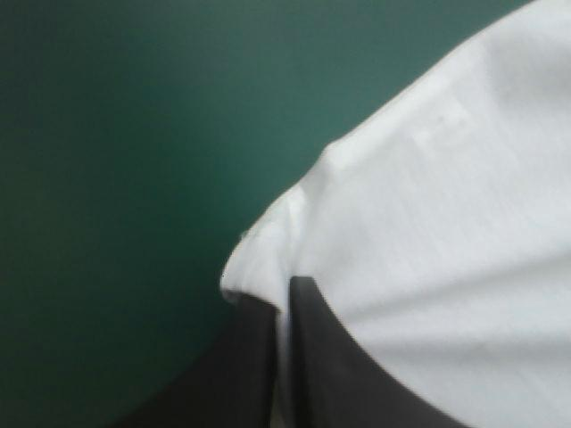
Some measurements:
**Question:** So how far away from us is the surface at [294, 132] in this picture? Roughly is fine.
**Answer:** 15 centimeters

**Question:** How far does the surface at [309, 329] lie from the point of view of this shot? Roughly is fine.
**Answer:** 9 centimeters

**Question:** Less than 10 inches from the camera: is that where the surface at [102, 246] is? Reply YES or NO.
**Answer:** YES

